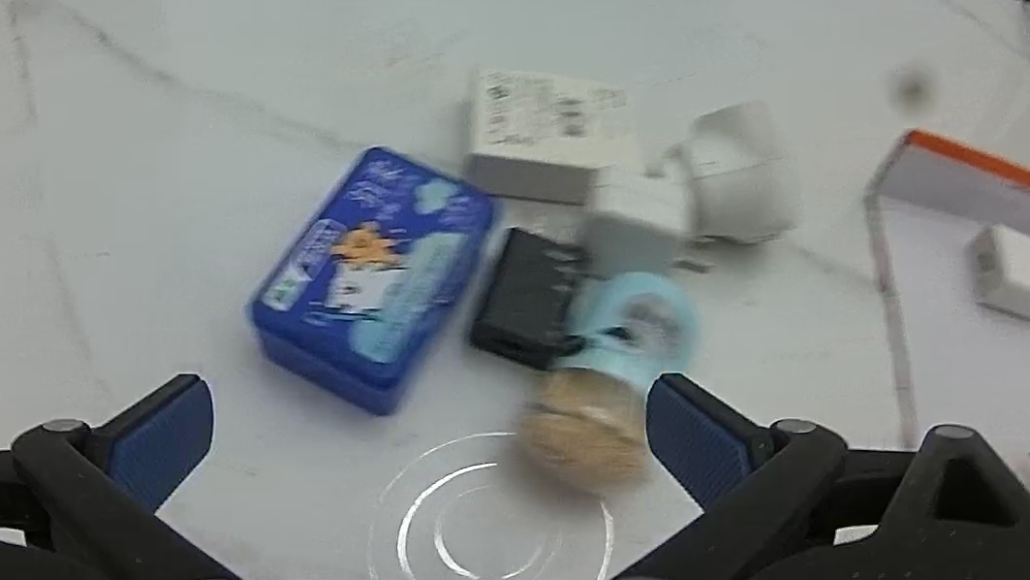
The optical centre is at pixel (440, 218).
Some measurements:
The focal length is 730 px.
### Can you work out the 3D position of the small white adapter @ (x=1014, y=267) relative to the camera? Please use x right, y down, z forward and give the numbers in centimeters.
(29.1, 2.3, 27.8)

